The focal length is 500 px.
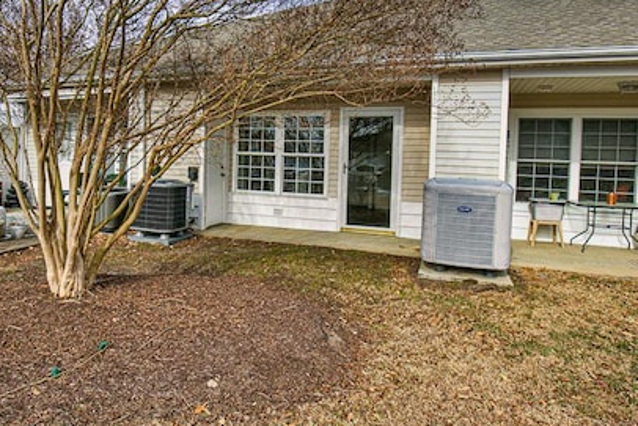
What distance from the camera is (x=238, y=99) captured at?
4074 mm

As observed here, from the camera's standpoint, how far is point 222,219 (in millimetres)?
9087

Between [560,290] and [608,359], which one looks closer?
[608,359]

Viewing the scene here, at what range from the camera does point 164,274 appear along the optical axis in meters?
5.52

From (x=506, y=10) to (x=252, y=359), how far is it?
24.4ft

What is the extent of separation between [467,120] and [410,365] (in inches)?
165

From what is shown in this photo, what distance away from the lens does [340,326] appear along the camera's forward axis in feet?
14.3

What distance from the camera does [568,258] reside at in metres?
7.05

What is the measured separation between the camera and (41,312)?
379 cm

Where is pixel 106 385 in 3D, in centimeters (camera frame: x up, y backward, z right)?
(-101, -292, -125)

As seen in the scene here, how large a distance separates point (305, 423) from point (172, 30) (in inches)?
140

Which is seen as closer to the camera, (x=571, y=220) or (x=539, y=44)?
(x=539, y=44)

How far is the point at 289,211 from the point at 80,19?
5049 mm

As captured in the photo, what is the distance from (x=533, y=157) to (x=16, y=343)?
25.2 feet

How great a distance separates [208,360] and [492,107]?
521cm

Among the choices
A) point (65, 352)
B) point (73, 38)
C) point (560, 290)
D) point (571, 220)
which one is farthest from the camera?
point (571, 220)

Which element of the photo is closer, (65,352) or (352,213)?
(65,352)

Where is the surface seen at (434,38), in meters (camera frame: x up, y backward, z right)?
(1.78, -5.12, 1.16)

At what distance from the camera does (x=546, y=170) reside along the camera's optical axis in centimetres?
841

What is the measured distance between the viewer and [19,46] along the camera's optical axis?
4046mm

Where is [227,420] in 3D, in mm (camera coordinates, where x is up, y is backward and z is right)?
(-1103, -2767, -504)

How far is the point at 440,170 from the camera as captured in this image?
709 centimetres

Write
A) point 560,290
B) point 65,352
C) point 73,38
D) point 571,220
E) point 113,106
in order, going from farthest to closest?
point 571,220
point 560,290
point 73,38
point 113,106
point 65,352
